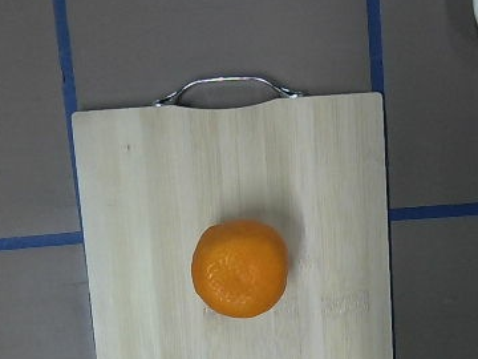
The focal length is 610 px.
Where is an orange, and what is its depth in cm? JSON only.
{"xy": [240, 267], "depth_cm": 42.3}
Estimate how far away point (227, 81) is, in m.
0.47
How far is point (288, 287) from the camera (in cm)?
48.7
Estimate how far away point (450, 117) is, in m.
0.47
